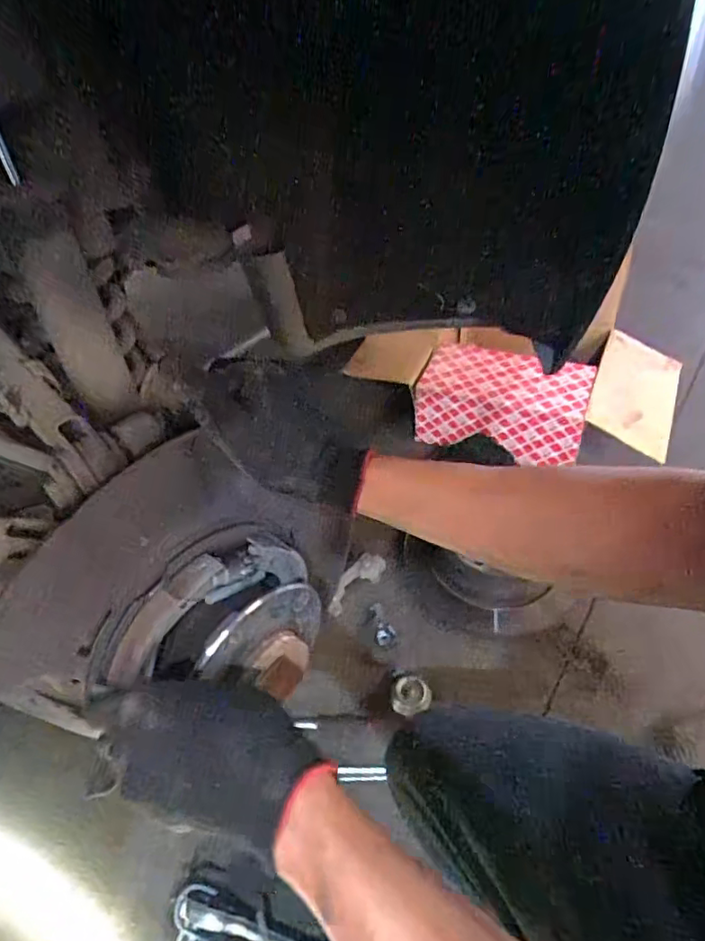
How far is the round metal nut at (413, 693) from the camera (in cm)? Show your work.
Endpoints: (409, 673), (409, 717)
True size ≈ 6.0 cm
Apparent size = 717 − 673 = 44 px
Focal length ≈ 550 px
Distance = focal length × true size / apparent size = 550 × 6.0 / 44 = 75.0 cm
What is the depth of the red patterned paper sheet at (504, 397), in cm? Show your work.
Endpoints: (412, 391), (585, 421)
True size ≈ 33.9 cm
Apparent size = √((585 − 412)² + (421 − 391)²) = 176 px
Distance = focal length × true size / apparent size = 550 × 33.9 / 176 = 105.9 cm
